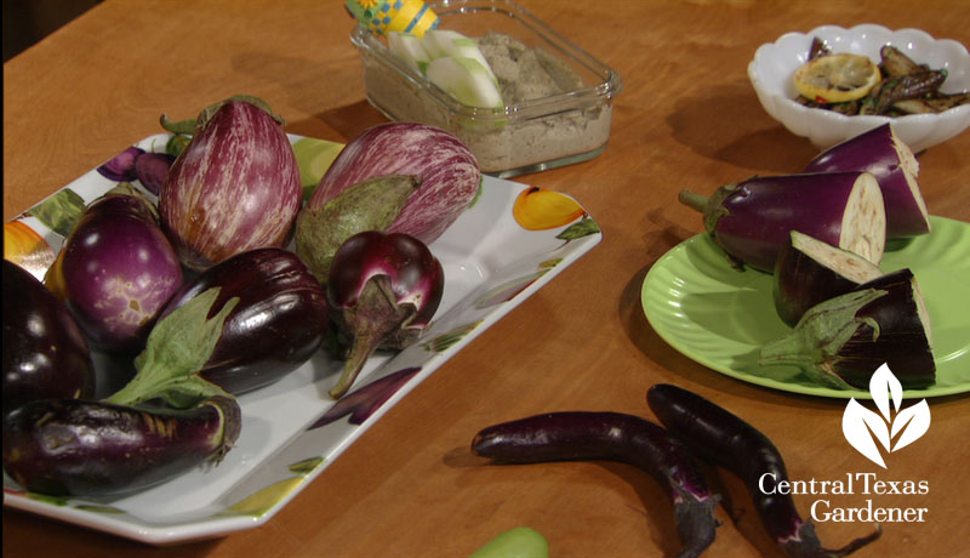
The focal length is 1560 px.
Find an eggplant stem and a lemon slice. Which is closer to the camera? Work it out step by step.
Eggplant stem: at (370, 328), depth ≈ 85.0 cm
Lemon slice: at (837, 78), depth ≈ 115.7 cm
Depths: 85.0 < 115.7
Closer: eggplant stem
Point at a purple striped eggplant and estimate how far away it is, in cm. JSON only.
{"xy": [793, 209], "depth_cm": 95.2}
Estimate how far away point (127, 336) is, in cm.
84.1
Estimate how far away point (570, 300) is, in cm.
97.7
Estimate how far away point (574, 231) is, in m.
0.965
